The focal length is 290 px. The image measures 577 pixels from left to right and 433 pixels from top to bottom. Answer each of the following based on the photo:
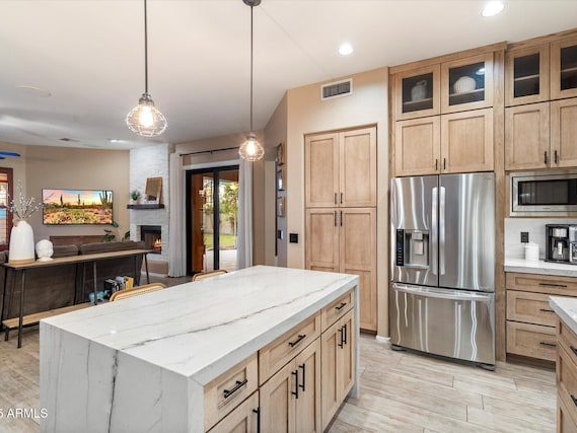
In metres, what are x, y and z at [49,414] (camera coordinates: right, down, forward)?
(-0.94, 0.78, 1.19)

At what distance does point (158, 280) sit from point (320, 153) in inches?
181

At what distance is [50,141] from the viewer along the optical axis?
664cm

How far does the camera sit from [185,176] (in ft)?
21.5

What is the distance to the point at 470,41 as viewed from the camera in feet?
8.48

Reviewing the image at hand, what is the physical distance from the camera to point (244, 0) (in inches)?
83.5

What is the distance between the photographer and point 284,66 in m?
3.11

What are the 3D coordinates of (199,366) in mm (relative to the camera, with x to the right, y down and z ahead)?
(-255, 430, 852)

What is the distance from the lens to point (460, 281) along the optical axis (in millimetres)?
2596

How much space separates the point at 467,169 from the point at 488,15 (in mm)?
1227

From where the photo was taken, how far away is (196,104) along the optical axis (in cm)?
429

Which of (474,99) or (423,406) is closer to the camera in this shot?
(423,406)

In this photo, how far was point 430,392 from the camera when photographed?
2.21m

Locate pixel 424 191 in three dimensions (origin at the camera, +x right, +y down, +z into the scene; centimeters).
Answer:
(128, -24, 272)

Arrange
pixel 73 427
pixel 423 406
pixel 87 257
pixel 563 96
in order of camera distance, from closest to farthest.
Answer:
1. pixel 73 427
2. pixel 423 406
3. pixel 563 96
4. pixel 87 257

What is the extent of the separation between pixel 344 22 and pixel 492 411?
122 inches

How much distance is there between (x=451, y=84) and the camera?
2825mm

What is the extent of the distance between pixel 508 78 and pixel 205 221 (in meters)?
5.63

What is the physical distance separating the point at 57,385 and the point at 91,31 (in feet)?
9.04

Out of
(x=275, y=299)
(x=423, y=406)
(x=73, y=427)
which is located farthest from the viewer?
(x=423, y=406)

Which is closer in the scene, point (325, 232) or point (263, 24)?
point (263, 24)

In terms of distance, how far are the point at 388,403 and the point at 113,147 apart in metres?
7.75

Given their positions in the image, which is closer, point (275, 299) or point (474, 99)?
point (275, 299)
